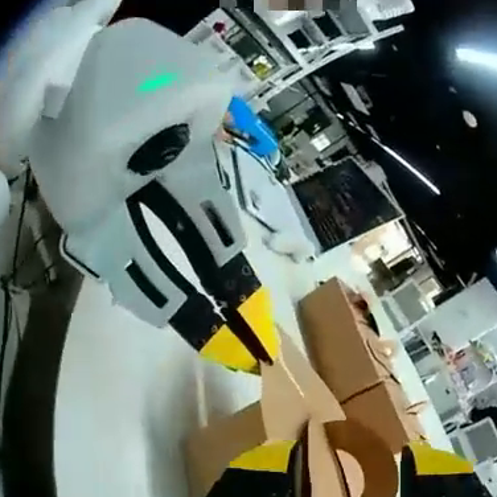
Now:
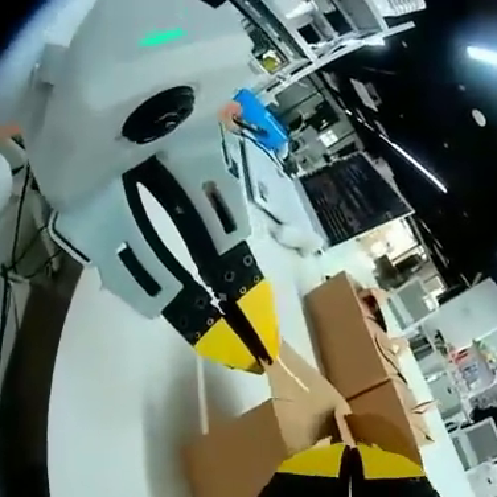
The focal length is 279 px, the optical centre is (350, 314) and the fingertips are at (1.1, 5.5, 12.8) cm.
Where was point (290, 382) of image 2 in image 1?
[287, 383]
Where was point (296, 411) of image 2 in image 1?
[290, 413]
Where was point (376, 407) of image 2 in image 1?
[368, 409]
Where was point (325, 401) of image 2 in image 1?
[319, 402]
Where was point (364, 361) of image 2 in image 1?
[356, 364]
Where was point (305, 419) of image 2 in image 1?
[298, 419]
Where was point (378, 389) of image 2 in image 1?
[371, 391]
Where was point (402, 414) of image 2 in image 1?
[394, 415]
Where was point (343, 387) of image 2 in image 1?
[337, 390]
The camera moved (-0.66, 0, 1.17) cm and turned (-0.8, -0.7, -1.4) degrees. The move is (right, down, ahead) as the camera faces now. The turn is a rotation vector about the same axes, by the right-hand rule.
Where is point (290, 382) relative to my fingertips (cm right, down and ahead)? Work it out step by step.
In image 1: (287, 383)
Lens distortion: small
With the camera's turn undone = (287, 383) rotated by (0.8, 0.7, 1.4) degrees = (289, 377)
Parallax in y = 377 − 382 = -5 px, too small to triangulate
Depth ≈ 15.6 cm
Right of the camera ≈ -3.5 cm
Down from the camera ≈ 4.0 cm
From the fingertips = (right, down, depth) − fingertips = (-3.5, 4.0, 15.6) − (1.1, 5.5, 12.8) = (-4.6, -1.5, 2.8) cm
Between the fingers? no
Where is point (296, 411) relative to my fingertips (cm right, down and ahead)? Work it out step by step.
In image 1: (290, 413)
Lens distortion: small
With the camera's turn undone = (290, 413) rotated by (0.8, 0.7, 1.4) degrees = (292, 407)
Parallax in x = 292 − 296 = -4 px, too small to triangulate
Depth ≈ 14.3 cm
Right of the camera ≈ -2.9 cm
Down from the camera ≈ 5.3 cm
From the fingertips = (right, down, depth) − fingertips = (-2.9, 5.3, 14.3) − (1.1, 5.5, 12.8) = (-4.0, -0.2, 1.5) cm
Between the fingers? no
